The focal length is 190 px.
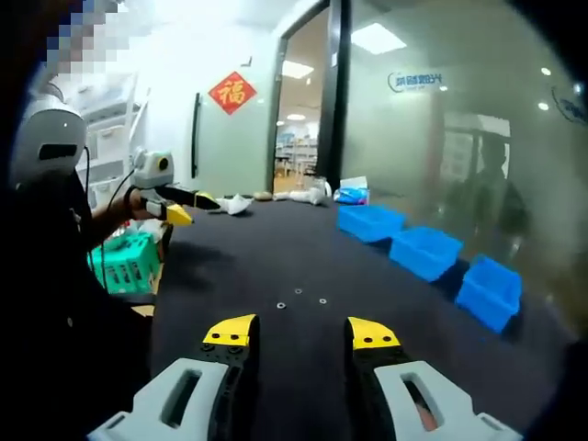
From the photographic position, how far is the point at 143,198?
238 mm

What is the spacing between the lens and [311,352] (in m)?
0.170

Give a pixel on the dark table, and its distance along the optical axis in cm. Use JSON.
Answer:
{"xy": [276, 266], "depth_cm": 31.4}

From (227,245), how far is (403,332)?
13.21 inches

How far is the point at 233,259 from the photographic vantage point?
319 millimetres

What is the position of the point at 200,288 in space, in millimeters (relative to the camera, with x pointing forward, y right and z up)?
(239, -145, -88)

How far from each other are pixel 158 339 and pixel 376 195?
803mm

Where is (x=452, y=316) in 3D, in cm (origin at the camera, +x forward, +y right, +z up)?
(20.4, 22.3, -13.5)

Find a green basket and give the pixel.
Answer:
(124,266)

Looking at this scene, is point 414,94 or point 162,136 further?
point 162,136

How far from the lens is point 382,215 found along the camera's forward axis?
546mm

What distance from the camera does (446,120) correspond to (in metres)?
0.408

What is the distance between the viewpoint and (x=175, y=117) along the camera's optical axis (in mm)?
1249

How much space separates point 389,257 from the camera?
0.368 m

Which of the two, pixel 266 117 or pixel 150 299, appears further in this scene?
pixel 266 117

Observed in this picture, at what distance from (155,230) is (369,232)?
5.500ft

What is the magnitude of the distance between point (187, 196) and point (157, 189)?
63 mm

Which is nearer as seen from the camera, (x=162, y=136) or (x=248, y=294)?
(x=248, y=294)

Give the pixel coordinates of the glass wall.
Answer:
(441, 138)

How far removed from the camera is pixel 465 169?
0.396 meters
